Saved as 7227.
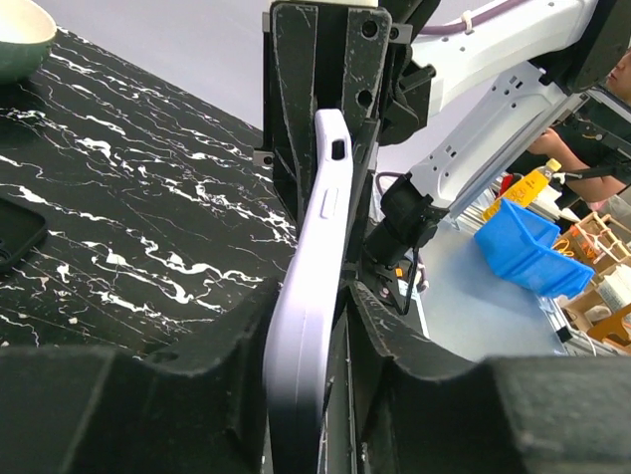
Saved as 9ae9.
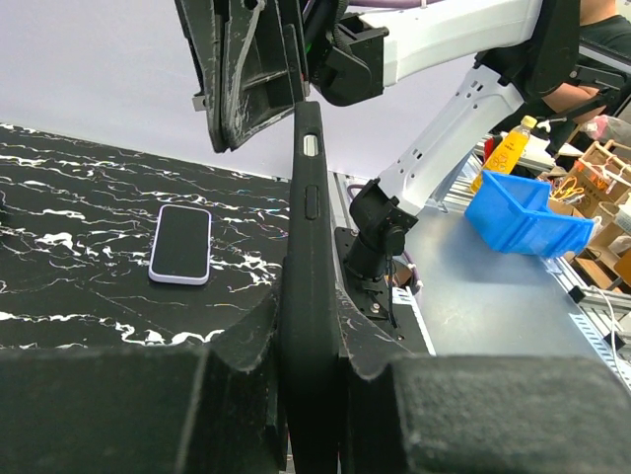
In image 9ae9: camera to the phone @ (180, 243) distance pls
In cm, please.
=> 54.0
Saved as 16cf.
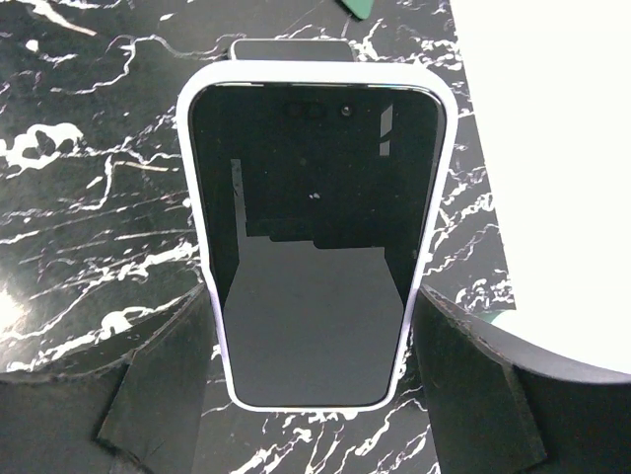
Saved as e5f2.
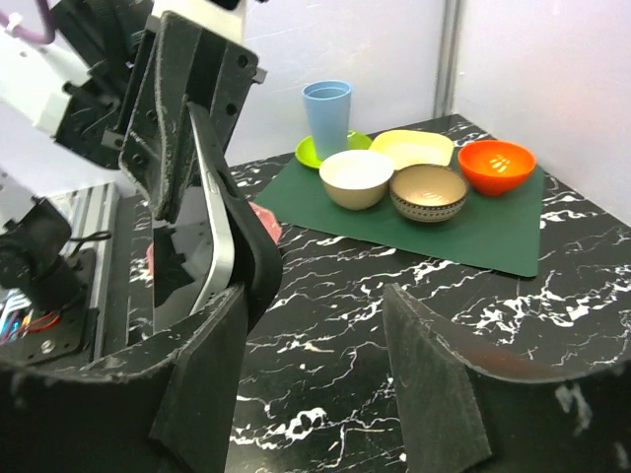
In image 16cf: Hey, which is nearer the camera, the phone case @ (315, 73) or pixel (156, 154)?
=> phone case @ (315, 73)
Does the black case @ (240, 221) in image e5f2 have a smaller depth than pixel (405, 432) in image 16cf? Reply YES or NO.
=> YES
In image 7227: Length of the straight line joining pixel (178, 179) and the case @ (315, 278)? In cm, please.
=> 49.1
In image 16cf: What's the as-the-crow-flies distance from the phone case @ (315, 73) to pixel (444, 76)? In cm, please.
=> 48.6
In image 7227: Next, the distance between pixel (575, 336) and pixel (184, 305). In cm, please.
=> 78.2
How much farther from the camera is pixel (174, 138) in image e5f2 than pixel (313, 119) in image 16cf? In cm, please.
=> 11.3
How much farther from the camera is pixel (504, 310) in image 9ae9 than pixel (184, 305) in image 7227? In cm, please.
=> 26.5
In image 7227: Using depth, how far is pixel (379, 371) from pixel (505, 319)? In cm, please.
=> 76.5
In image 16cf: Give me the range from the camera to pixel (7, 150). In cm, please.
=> 23.5
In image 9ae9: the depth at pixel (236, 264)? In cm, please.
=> 55.8
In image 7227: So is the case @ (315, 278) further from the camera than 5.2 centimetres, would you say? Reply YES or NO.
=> YES
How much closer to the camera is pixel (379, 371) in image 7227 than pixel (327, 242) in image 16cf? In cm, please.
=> 5.9
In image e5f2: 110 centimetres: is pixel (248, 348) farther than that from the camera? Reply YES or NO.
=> NO
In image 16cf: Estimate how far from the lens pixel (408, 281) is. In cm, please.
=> 13.5
